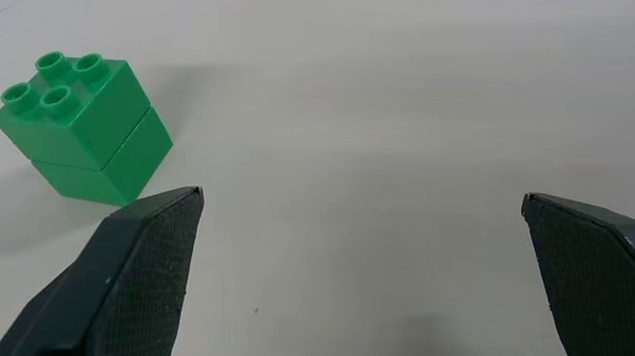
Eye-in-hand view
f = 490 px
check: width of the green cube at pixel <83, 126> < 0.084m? Yes
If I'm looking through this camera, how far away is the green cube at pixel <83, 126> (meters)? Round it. It's 0.15m away.
